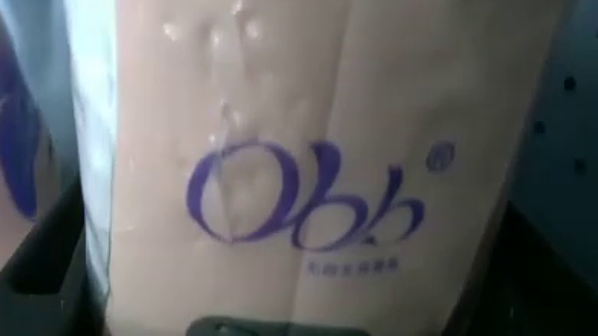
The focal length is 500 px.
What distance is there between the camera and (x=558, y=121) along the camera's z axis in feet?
0.810

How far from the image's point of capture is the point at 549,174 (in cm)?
25.1

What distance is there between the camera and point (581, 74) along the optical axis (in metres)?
0.238

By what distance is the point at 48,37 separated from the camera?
1.270 ft

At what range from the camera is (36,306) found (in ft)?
0.251

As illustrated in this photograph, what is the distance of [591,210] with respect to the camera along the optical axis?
23.8 cm

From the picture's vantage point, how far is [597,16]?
23.2 centimetres
